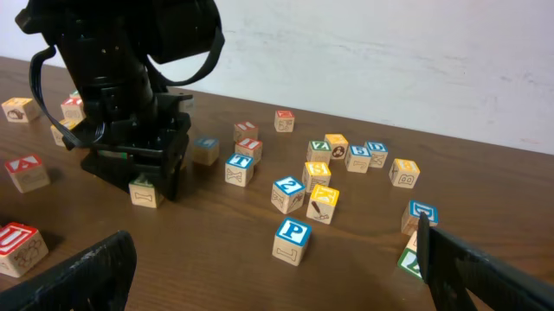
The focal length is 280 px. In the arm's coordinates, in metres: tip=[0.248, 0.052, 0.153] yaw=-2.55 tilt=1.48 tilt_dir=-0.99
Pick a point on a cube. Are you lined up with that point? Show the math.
Cube: at (295, 230)
Spot straight below the gripper: below the picture
Error right in the picture ≈ 0.031 m
Error up in the picture ≈ 0.139 m
Picture right, in the arm's axes = (cos(yaw), sin(yaw)) = (cos(-2.55), sin(-2.55)) = (-0.830, -0.558)
Picture up, in the arm's axes = (-sin(yaw), cos(yaw)) = (0.558, -0.830)
Move = error right × picture right + error up × picture up = 0.031 × (-0.830, -0.558) + 0.139 × (0.558, -0.830) = (0.052, -0.133) m
New position = tip + move = (0.248, 0.052) + (0.052, -0.133) = (0.300, -0.081) m
Length of the move = √(0.052² + (-0.133)²) = 0.143 m
Lined up (within 0.02 m)? 0.143 ≥ 0.02, so no
